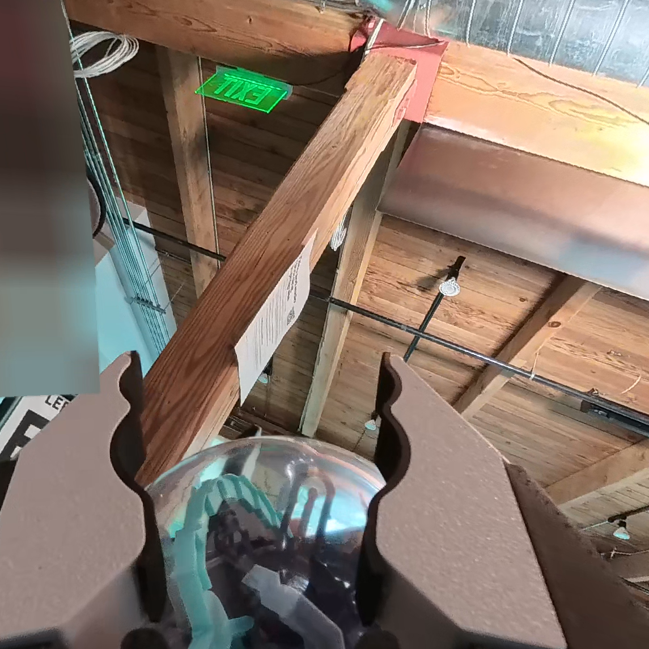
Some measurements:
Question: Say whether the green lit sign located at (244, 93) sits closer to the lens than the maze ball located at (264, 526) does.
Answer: No

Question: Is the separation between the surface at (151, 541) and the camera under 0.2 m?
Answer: Yes

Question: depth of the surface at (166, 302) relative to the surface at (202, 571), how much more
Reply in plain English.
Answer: The surface at (166, 302) is more remote from the camera than the surface at (202, 571) by 4.5 m.

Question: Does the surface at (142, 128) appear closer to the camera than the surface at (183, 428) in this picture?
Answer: No

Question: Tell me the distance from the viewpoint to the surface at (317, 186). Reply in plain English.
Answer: The z-distance from the camera to the surface at (317, 186) is 1.4 m.

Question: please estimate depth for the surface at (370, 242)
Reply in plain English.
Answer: The distance from the camera to the surface at (370, 242) is 3.0 m.

